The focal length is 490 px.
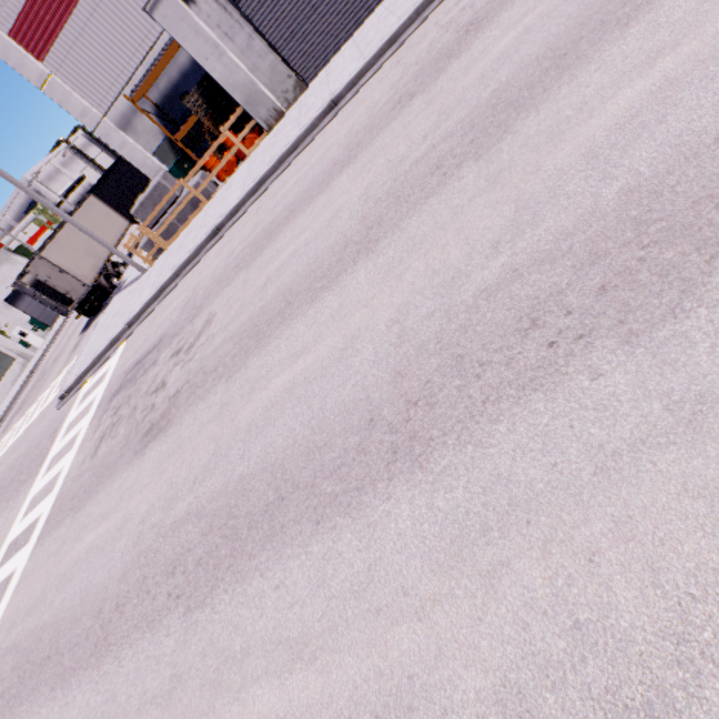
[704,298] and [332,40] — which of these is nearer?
[704,298]

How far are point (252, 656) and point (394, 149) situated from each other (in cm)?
767

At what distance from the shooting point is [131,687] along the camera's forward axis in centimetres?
514

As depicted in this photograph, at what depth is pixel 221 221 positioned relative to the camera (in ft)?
49.0

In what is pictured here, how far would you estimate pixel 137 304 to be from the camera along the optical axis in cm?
1749

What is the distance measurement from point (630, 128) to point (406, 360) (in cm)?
291

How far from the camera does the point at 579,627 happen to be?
2.55m

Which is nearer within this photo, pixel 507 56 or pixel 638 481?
pixel 638 481

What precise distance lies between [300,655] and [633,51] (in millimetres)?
6496

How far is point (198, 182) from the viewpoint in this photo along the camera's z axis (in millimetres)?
18671

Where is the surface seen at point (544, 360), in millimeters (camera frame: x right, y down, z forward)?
(1392, 11, 3694)

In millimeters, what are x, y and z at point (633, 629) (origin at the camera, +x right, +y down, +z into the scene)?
(1345, 1326, 2382)

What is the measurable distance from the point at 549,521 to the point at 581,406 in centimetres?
80

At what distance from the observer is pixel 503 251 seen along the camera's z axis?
4.79 meters

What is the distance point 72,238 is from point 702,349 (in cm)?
2986

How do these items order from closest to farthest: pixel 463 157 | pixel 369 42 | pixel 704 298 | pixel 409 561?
pixel 704 298, pixel 409 561, pixel 463 157, pixel 369 42

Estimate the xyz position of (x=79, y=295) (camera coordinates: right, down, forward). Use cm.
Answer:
(-1458, -328, 2568)

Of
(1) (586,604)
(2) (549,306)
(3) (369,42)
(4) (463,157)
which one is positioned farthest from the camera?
(3) (369,42)

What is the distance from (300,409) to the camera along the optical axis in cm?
587

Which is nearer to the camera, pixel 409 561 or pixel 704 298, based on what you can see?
pixel 704 298

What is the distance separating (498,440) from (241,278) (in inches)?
331

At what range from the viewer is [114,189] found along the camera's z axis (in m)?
31.6

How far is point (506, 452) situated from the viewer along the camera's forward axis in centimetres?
348
